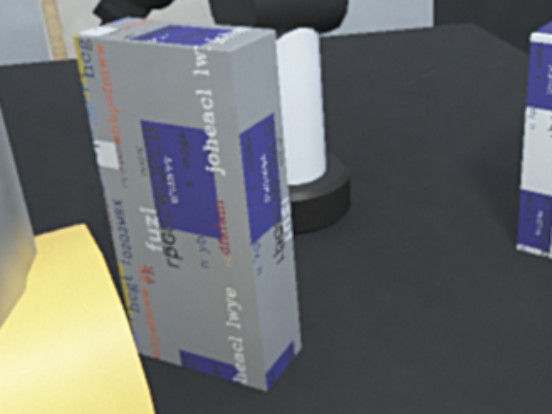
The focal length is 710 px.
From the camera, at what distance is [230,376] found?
1.333 feet

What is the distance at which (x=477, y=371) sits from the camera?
392 millimetres

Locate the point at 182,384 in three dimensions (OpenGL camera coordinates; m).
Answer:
(-0.051, -0.097, -0.411)

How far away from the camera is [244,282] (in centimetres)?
36.9

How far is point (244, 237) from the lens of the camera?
355mm

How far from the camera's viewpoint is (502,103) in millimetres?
767

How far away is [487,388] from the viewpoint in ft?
1.246

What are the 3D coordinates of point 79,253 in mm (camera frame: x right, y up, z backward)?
(-64, -15, -248)

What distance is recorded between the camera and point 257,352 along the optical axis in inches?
15.24

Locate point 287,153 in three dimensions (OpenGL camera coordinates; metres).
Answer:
(0.009, 0.040, -0.532)

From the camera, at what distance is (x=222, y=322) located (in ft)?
1.281

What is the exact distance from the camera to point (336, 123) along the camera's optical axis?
749 mm
